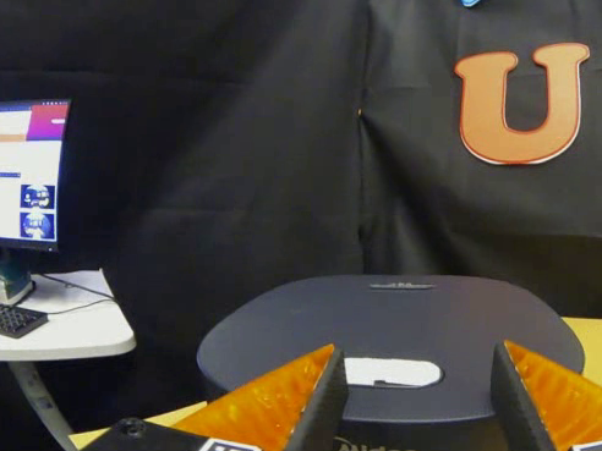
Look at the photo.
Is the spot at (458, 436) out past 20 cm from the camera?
no
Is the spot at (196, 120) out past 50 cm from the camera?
yes
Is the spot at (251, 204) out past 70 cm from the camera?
yes
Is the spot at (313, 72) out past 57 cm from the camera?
yes
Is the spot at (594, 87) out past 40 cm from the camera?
yes
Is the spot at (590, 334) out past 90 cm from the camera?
no
